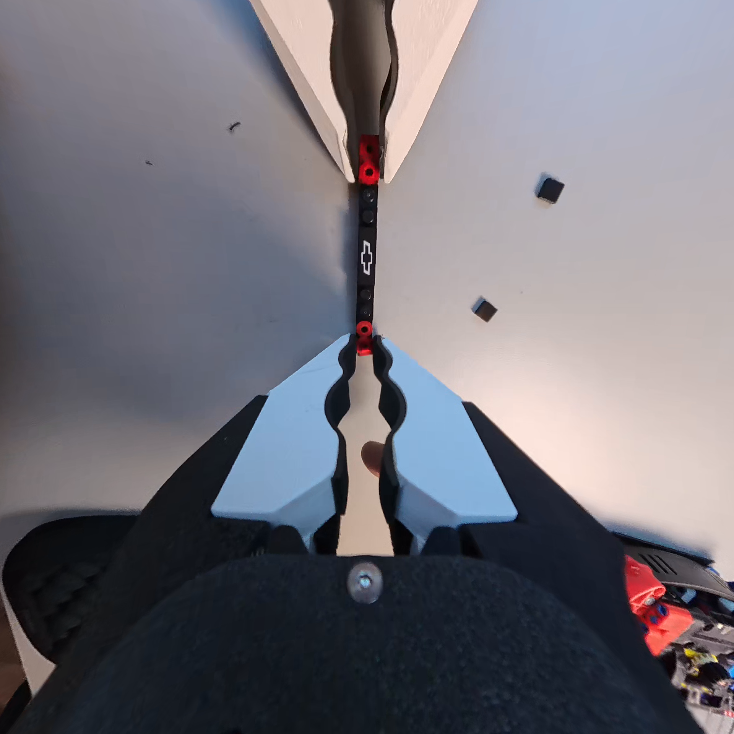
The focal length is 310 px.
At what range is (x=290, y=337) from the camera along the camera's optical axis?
0.502 feet

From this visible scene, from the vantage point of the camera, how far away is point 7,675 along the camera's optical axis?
137.4 cm

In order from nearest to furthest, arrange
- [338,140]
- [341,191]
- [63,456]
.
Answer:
[338,140], [341,191], [63,456]

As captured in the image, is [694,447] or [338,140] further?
[694,447]

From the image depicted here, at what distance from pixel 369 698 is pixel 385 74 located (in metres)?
0.174

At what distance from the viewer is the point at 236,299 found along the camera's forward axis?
0.478 feet

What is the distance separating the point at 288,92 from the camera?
0.391 ft

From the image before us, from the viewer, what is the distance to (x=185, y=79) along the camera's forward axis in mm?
116

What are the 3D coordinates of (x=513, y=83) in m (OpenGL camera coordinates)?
(0.058, 0.112, -0.121)

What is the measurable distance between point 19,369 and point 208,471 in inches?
6.24

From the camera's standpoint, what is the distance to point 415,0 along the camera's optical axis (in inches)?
2.99

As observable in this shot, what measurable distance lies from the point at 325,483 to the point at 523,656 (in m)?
0.043

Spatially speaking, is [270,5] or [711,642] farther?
[711,642]

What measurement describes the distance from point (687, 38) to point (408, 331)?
153 mm

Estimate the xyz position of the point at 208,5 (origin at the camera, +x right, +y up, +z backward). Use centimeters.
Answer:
(-5.6, 12.9, -10.9)

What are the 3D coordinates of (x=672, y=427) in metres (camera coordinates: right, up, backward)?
(0.180, -0.036, -0.181)

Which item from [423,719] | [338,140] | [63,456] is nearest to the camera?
[423,719]

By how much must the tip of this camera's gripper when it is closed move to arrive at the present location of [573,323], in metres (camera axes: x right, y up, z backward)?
(0.105, 0.007, -0.004)

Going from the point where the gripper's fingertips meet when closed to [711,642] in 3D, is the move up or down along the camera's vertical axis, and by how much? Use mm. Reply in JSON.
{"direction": "down", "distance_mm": 172}

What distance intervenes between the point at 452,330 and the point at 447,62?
0.098 meters

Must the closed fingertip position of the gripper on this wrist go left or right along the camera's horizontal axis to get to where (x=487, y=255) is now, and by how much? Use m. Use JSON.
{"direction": "right", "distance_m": 0.056}

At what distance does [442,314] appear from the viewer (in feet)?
0.500

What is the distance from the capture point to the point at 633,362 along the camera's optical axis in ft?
0.543

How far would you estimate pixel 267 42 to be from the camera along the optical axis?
11.4cm

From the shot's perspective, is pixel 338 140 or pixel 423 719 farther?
pixel 338 140

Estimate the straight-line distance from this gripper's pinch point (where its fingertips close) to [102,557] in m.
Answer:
0.192

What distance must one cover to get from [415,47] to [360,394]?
132mm
